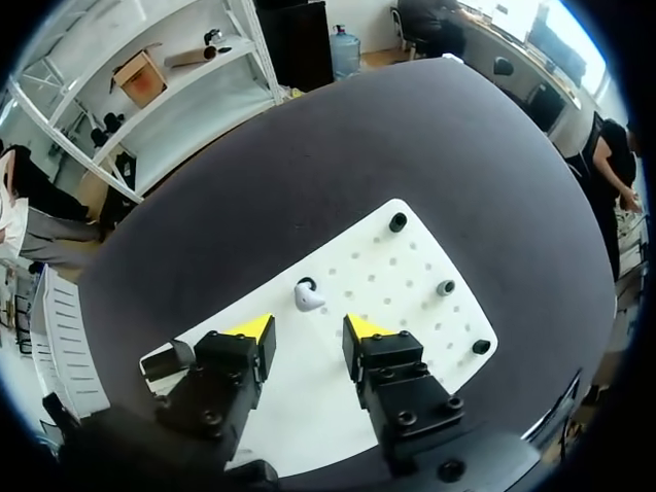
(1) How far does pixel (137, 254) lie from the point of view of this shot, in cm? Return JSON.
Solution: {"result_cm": 18}
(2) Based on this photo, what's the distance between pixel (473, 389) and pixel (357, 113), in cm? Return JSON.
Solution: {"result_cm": 30}
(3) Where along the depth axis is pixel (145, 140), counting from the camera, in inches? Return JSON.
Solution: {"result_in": 43}
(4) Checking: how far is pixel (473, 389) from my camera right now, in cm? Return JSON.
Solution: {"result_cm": 12}
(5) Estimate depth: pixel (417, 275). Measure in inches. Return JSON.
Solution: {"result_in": 6}
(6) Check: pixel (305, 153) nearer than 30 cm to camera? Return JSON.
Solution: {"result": true}
